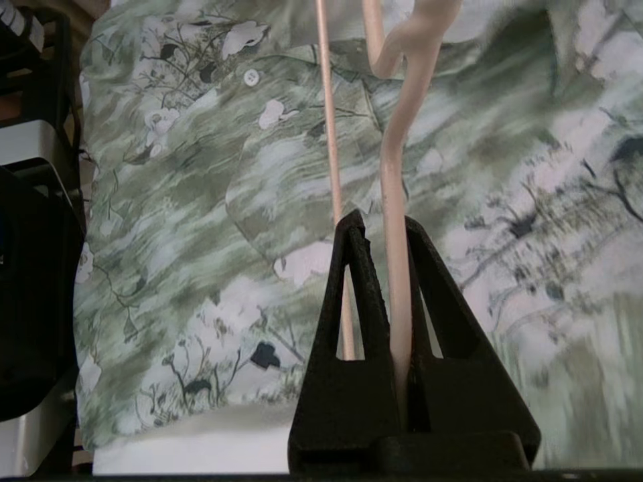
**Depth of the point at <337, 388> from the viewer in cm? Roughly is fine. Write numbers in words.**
Eight centimetres.

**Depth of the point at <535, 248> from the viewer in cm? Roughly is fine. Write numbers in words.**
Twenty centimetres.

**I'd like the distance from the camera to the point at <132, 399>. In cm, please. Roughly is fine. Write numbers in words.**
Twenty-eight centimetres.

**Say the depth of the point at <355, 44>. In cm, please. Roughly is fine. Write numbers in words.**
Thirty-one centimetres.

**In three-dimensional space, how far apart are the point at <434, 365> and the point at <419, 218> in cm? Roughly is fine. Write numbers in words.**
Sixteen centimetres.

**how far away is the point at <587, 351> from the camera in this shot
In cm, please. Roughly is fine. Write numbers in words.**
Seventeen centimetres.

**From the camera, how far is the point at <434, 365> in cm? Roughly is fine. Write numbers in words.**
Eight centimetres.

